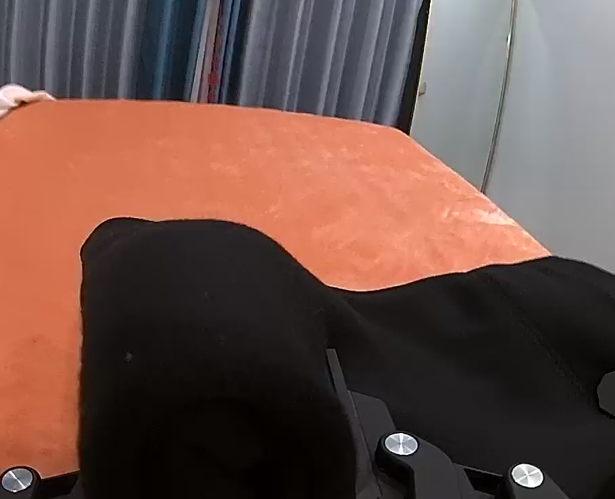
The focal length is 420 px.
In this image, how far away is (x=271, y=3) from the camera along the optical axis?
143.1 centimetres

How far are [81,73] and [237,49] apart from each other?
2.076ft

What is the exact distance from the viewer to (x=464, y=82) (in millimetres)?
1936

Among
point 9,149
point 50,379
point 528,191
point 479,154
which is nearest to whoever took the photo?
point 50,379

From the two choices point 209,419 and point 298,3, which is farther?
point 298,3

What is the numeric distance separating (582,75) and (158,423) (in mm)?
1877

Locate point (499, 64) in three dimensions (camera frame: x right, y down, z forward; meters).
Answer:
(0.986, -0.933, 1.840)

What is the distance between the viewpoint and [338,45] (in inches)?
61.61

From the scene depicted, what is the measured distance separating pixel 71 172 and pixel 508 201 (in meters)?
1.816

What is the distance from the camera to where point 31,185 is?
1.836 feet

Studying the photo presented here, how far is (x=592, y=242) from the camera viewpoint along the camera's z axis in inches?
53.10

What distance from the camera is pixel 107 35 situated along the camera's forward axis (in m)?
1.348

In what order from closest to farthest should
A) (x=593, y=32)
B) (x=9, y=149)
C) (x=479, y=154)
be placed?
(x=9, y=149) → (x=593, y=32) → (x=479, y=154)

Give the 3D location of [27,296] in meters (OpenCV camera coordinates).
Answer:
(-0.280, 0.045, 0.356)

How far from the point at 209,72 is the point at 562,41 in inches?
59.08

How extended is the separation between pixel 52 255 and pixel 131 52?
51.02 inches

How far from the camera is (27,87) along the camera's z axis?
1350 mm

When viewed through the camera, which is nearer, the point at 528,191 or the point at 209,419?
the point at 209,419

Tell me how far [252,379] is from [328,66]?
1.716 m

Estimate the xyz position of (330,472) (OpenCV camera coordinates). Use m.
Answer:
(0.005, 0.040, 0.068)

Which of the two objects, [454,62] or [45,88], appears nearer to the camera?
[45,88]

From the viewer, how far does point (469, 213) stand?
79.8cm

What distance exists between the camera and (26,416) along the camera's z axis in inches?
9.64
